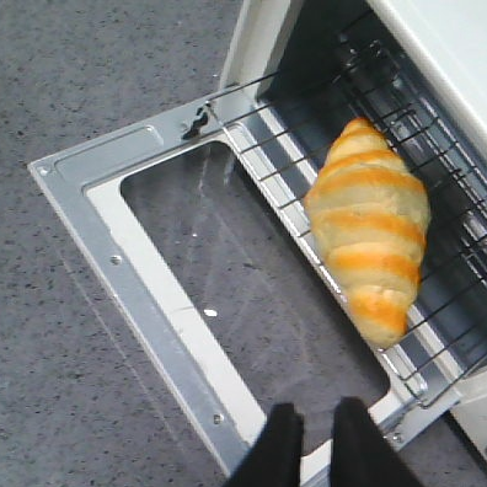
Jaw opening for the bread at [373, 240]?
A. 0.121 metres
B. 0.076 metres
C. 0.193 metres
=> B
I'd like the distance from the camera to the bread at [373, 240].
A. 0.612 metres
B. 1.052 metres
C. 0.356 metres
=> C
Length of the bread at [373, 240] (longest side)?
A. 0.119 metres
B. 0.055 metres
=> A
